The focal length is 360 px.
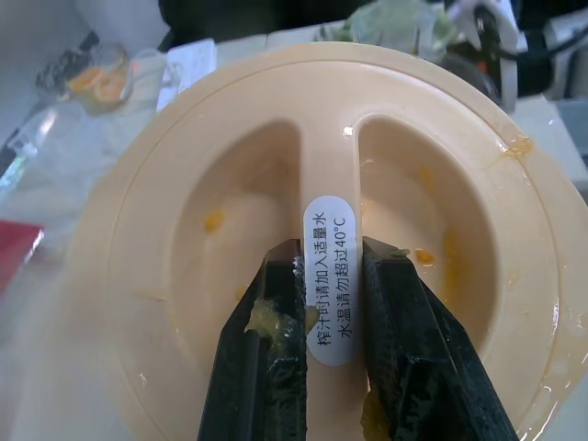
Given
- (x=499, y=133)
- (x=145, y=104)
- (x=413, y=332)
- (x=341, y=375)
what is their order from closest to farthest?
(x=413, y=332), (x=341, y=375), (x=499, y=133), (x=145, y=104)

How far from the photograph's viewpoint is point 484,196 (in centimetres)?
10.0

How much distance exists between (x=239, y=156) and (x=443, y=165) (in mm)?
61

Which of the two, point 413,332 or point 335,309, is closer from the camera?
point 413,332

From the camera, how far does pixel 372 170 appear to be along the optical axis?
11.8cm

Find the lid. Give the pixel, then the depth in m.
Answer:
(440,183), 0.108 m

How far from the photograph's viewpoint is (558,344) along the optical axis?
0.09 metres

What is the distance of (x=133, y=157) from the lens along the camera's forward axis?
0.359ft

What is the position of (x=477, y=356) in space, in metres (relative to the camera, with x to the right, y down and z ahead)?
(0.032, 0.023, 0.060)

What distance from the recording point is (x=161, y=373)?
89 millimetres

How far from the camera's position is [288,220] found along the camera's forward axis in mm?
114

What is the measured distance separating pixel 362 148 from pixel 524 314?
64mm

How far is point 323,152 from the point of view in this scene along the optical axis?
9.9 centimetres

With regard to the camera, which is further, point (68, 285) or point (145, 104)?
point (145, 104)

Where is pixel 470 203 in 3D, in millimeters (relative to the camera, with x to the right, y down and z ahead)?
(51, -5, 101)

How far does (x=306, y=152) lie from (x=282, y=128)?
0.01 meters

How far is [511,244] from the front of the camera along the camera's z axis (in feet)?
0.31
